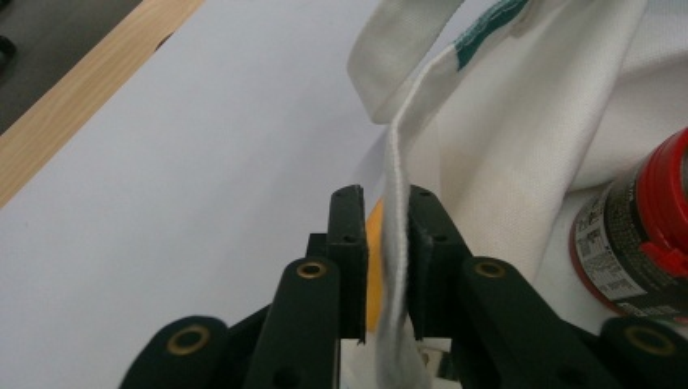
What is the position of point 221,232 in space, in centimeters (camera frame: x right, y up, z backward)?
(-7.1, -2.2, -20.2)

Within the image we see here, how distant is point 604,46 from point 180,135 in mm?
232

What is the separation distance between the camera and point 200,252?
0.655 feet

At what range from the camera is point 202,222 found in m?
0.207

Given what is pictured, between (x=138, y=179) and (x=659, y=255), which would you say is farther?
(x=138, y=179)

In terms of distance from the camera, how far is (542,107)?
0.443ft

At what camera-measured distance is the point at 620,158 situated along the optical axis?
15.3cm

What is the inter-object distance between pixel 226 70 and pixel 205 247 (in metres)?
0.130

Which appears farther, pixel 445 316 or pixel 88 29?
pixel 88 29

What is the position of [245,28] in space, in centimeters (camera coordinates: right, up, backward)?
(-7.5, 12.6, -26.5)

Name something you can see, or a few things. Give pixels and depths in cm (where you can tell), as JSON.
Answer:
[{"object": "can", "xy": [641, 235], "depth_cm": 11.4}, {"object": "fabric", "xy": [393, 162]}]

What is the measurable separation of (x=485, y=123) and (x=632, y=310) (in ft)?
0.314

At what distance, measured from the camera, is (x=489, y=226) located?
0.126 m

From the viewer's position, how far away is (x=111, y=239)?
0.700 feet

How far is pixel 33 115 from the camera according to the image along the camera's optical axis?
0.978 feet

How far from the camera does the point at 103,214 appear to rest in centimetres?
22.2

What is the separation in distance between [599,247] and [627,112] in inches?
2.46

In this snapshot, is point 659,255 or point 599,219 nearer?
point 659,255
